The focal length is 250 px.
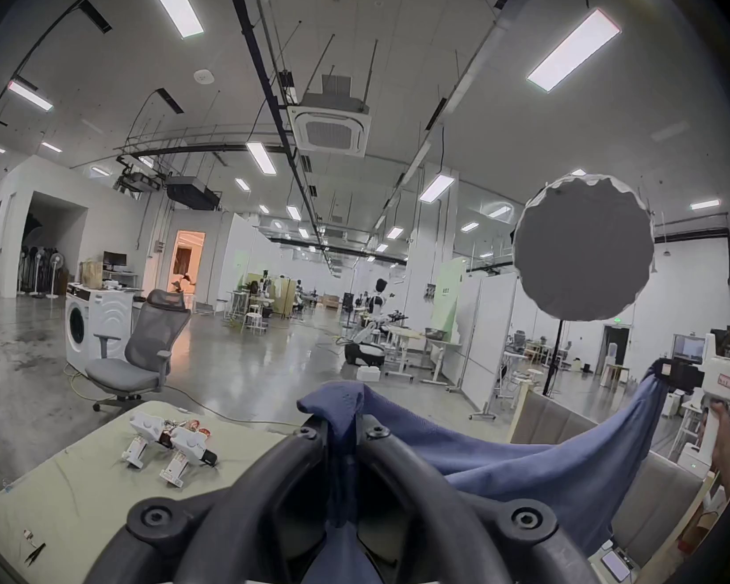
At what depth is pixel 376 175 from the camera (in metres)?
6.82

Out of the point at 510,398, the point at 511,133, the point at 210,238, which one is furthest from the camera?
the point at 210,238

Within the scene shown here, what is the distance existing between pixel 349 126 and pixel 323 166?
4.58m

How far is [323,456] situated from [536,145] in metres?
6.12

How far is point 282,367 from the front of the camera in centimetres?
340.5

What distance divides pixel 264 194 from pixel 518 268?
24.250 ft

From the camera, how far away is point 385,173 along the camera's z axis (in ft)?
21.89

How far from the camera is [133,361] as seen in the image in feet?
4.19

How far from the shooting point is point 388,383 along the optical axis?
3.57 metres

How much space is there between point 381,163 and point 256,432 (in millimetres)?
6927

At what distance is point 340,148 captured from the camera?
3261 mm

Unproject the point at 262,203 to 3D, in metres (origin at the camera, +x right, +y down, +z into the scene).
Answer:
(-3.034, -2.730, 6.854)

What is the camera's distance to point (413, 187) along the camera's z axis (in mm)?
6564

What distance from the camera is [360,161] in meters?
6.45

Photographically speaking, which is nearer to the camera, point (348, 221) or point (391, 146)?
point (391, 146)

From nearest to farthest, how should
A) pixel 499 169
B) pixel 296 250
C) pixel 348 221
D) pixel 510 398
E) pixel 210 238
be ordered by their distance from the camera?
pixel 510 398
pixel 499 169
pixel 210 238
pixel 296 250
pixel 348 221

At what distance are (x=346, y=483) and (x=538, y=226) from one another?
4.257 feet

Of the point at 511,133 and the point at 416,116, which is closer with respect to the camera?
the point at 511,133

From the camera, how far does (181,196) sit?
522.8 cm

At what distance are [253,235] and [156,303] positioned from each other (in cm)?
542.6

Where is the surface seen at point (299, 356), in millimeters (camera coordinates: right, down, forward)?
(-1116, 1115, 4099)

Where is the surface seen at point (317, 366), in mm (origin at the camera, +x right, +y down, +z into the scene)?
(-756, 1189, 3839)
